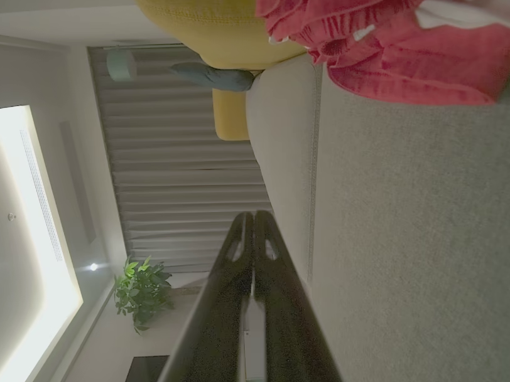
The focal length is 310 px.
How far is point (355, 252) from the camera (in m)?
0.28
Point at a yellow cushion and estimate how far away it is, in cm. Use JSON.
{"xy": [200, 3], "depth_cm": 48.4}
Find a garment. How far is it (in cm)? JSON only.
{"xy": [414, 66], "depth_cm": 16.1}
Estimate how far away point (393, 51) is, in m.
0.19
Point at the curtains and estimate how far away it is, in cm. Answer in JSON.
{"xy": [181, 165], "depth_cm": 400.4}
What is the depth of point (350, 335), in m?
0.31
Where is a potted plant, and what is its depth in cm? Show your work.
Pixel: (141, 294)
Edge pixels: (117, 311), (164, 271)
Size in the image = √((164 - 117)² + (311 - 271)²) = 62 px
Physical size ≈ 70.7 cm
Depth = focal length · physical size / size in the image = 310 · 70.7 / 62 = 353.5 cm
